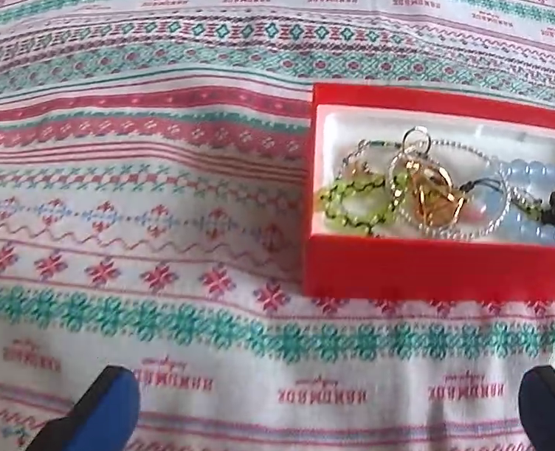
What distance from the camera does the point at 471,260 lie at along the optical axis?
176 mm

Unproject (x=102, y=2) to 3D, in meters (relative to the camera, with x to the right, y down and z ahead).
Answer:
(-0.161, -0.200, 0.353)

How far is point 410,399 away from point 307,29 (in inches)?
9.66

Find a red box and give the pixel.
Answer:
(463, 275)

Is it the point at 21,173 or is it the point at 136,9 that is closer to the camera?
the point at 21,173

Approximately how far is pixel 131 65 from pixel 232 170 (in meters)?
0.113

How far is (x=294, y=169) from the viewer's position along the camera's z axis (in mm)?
259

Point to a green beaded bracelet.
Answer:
(352,210)

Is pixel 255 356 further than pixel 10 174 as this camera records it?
No

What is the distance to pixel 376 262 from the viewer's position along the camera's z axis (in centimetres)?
18.4

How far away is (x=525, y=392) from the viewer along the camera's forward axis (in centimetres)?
9.8

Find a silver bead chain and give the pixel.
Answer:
(483, 228)

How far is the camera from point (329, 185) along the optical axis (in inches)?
7.85

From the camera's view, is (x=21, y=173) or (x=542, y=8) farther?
(x=542, y=8)

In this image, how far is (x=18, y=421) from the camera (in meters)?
0.173

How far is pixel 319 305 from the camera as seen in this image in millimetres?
215

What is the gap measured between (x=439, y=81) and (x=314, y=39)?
0.089 metres

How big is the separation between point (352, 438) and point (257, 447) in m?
0.042

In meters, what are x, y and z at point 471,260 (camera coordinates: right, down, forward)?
(0.080, 0.014, 0.176)

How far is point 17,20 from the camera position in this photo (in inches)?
13.88
